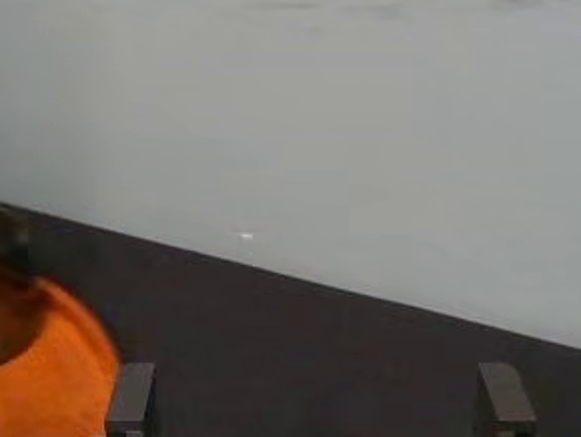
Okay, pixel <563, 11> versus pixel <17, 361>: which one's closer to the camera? pixel <563, 11>
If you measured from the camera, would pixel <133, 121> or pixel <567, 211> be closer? pixel <567, 211>
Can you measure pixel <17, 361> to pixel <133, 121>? 0.160 m
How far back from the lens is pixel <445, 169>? 0.399 m
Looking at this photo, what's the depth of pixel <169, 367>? 0.396 m
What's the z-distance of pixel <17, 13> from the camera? 0.486 m
